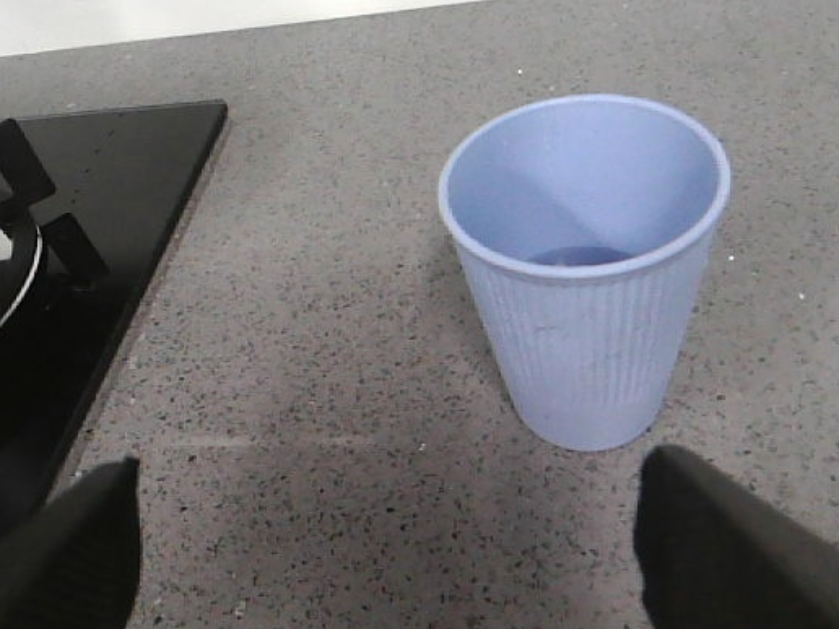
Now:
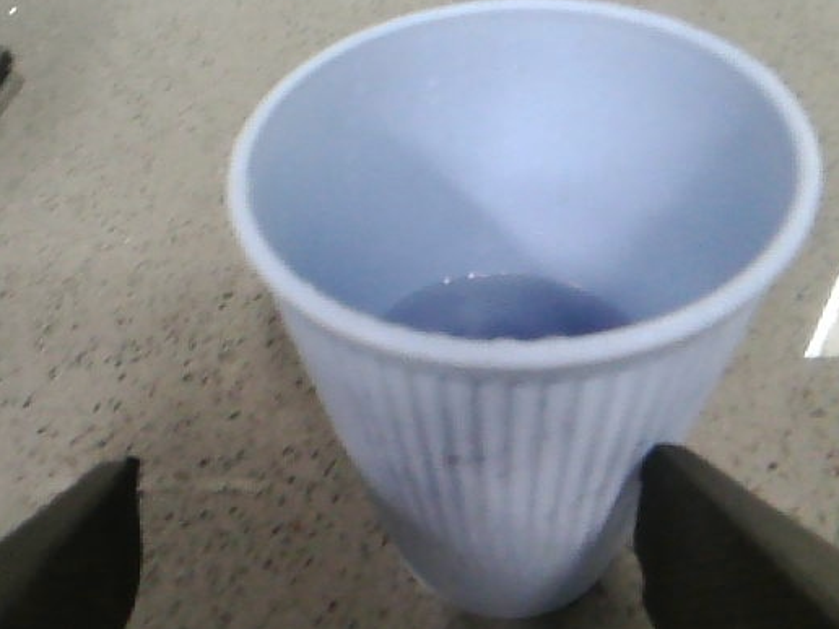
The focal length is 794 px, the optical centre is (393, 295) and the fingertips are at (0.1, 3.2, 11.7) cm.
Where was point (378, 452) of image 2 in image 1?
[501, 328]
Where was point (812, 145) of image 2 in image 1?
[726, 164]
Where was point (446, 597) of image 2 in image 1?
[552, 430]
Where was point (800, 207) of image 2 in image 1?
[721, 194]
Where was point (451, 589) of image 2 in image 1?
[548, 425]
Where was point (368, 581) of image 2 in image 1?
[504, 424]
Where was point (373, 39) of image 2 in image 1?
[510, 118]
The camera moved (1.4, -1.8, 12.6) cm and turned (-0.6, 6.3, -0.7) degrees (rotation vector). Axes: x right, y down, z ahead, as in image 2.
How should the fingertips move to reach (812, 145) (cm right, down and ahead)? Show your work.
Same point in image 1: (726, 164)
Lens distortion: small
Corrected for the turn = (726, 164) rotated by (0.6, -6.3, 0.7) degrees = (629, 164)
Disparity in x = 629 − 812 = -183 px
Pixels from centre = 629 − 393 = 236 px
Depth = (focal length × move right − pixels from centre × move ahead) / disparity = (794 × 1.4 − 236 × 12.6) / (-183) = (1111.6 − 2973.6) / (-183) = -1862 / (-183) = 10.2 cm
Right of the camera = (x − centre x) × depth / focal length = (812 − 393) × 10.2 / 794 = 5.4 cm
Down from the camera = (y − centre y) × depth / focal length = (145 − 295) × 10.2 / 794 = -1.9 cm
From the fingertips = (right, down, depth) − fingertips = (5.4, -1.9, 10.2) − (0.1, 3.2, 11.7) = (5.3, -5.1, -1.5) cm
Would closing now pinch that exact spot? no
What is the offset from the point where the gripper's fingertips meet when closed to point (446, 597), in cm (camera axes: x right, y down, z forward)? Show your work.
Same point in image 1: (552, 430)
Lens distortion: small
Corrected for the turn = (552, 430) rotated by (0.6, -6.3, 0.7) degrees = (461, 421)
Disparity in y = 421 − 597 = -176 px
Pixels from centre = 421 − 295 = 126 px
Depth = (focal length × move down − pixels from centre × move ahead) / disparity = (794 × (-1.8) − 126 × 12.6) / (-176) = (-1429.2 − 1587.6) / (-176) = -3016.8 / (-176) = 17.1 cm
Right of the camera = (x − centre x) × depth / focal length = (446 − 393) × 17.1 / 794 = 1.1 cm
Down from the camera = (y − centre y) × depth / focal length = (597 − 295) × 17.1 / 794 = 6.5 cm
From the fingertips = (right, down, depth) − fingertips = (1.1, 6.5, 17.1) − (0.1, 3.2, 11.7) = (1.0, 3.3, 5.4) cm
Would closing now pinch that exact spot? no
